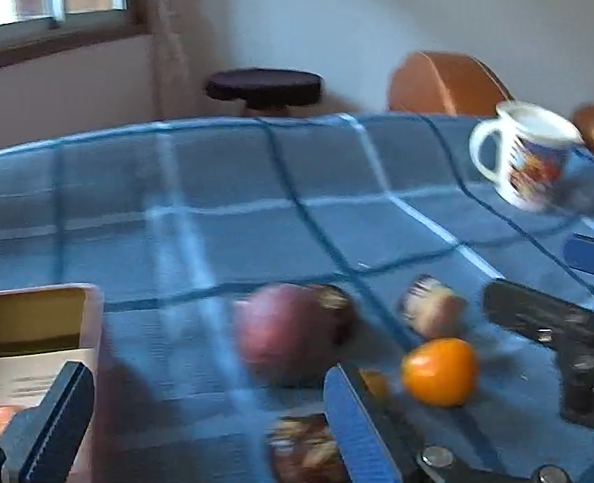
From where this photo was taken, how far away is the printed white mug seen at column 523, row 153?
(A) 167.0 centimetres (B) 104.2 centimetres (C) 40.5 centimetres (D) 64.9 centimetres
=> (C) 40.5 centimetres
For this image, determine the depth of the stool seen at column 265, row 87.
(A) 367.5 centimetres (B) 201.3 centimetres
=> (B) 201.3 centimetres
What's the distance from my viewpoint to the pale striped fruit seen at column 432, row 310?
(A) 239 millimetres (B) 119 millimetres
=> (A) 239 millimetres
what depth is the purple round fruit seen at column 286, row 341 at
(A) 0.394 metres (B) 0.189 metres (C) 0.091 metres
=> (B) 0.189 metres
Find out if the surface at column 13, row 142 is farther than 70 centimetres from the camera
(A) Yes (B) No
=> (A) Yes
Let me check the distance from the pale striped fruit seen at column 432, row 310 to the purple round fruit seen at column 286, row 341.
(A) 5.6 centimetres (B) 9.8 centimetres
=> (B) 9.8 centimetres
